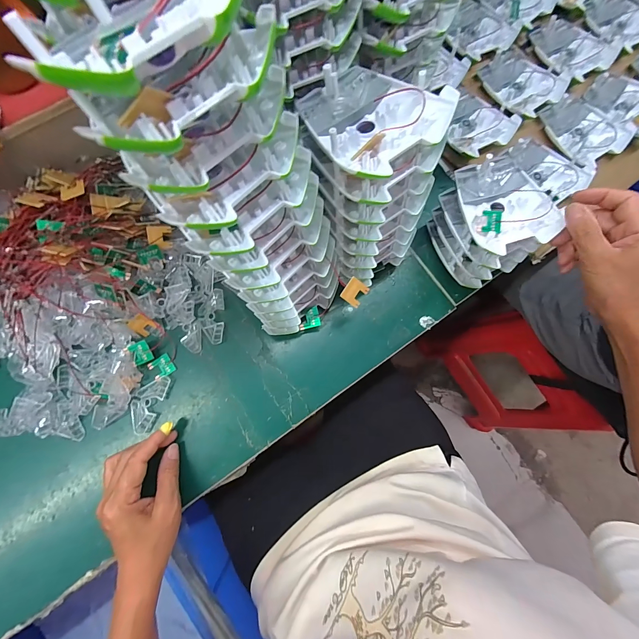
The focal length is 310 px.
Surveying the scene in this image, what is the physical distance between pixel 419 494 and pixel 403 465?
2.15 inches

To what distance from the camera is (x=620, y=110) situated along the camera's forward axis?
45.8 centimetres

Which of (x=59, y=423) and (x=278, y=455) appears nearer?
(x=59, y=423)

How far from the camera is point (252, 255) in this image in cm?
24.2

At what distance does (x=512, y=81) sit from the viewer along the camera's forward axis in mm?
460

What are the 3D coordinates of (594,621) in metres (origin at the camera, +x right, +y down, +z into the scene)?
(0.166, 0.182, 0.187)

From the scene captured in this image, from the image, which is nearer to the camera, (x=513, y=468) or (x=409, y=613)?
(x=409, y=613)

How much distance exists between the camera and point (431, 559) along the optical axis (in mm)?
266

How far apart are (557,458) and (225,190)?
1.385 m

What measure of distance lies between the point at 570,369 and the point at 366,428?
407 millimetres

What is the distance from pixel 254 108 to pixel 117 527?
0.361 metres

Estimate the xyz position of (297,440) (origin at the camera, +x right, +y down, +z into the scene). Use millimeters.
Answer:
(-37, 204, 520)

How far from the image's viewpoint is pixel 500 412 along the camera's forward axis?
3.043 ft

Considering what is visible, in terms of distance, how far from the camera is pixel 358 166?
231 mm

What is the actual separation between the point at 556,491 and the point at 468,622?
1.198 meters

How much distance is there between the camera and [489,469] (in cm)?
107.4

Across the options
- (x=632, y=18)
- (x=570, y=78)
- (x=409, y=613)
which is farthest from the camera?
(x=632, y=18)

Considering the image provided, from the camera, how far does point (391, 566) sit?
0.287 m

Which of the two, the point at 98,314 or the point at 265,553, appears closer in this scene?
the point at 98,314

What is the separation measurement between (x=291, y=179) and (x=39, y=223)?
0.280 m

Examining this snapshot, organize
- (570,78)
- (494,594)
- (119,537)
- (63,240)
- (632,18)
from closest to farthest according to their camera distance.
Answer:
(494,594) < (119,537) < (63,240) < (570,78) < (632,18)

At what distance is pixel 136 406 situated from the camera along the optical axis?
0.353 meters

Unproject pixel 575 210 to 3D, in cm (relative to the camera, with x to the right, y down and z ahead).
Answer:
(25.2, -10.7, 30.4)
